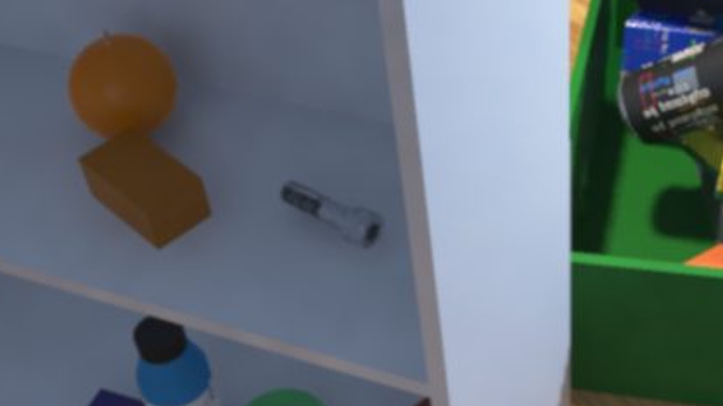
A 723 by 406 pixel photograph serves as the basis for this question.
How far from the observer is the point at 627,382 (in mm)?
787

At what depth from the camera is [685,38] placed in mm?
896

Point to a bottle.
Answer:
(180,396)

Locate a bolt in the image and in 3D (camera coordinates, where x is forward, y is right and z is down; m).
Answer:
(345,218), at (0.603, -0.008, 0.008)

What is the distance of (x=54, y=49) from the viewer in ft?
2.500

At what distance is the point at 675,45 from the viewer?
0.901 m

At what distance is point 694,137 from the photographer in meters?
0.865
